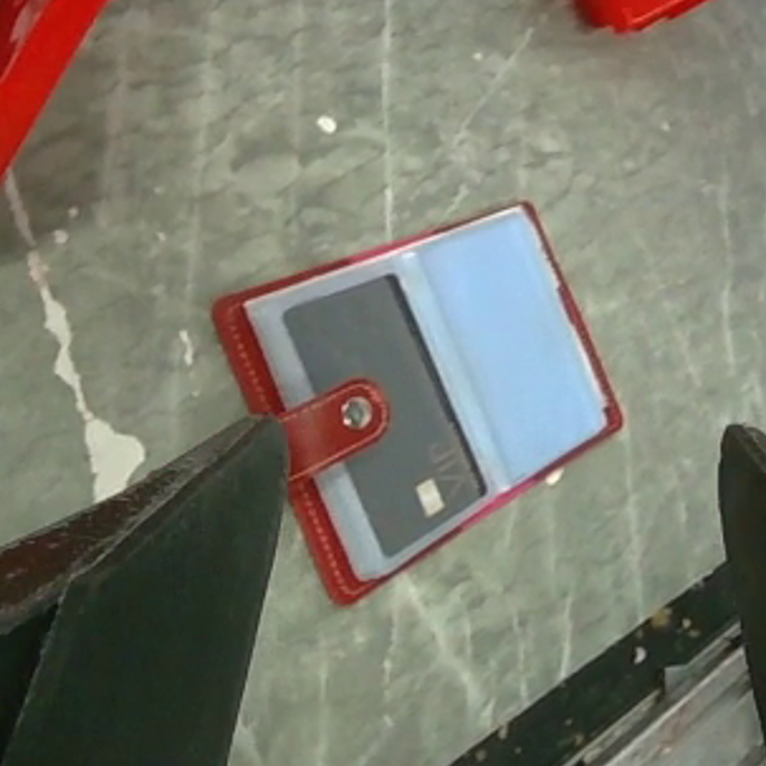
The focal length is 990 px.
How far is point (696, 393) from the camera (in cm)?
47.9
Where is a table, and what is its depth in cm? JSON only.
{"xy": [461, 34], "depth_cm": 42.8}
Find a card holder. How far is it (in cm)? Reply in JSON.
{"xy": [420, 393], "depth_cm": 34.3}
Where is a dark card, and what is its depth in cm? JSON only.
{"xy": [362, 367], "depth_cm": 32.8}
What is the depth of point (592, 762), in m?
0.375
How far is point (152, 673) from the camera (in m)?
0.094
